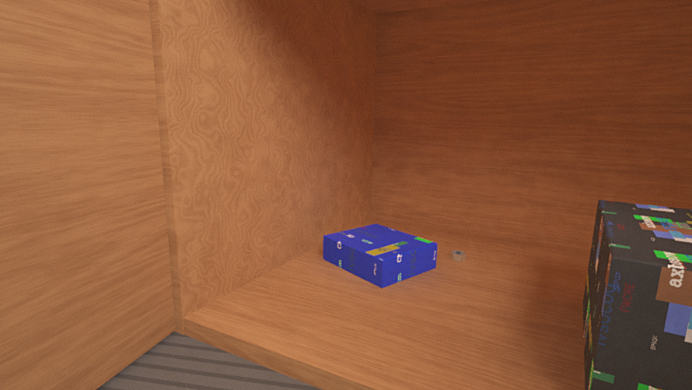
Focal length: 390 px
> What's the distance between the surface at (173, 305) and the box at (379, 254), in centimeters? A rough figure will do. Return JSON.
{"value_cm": 16}
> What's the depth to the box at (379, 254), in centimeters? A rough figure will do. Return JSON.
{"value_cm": 33}
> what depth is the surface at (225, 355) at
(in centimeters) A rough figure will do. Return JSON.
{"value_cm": 25}
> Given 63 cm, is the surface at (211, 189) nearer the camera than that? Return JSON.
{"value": true}
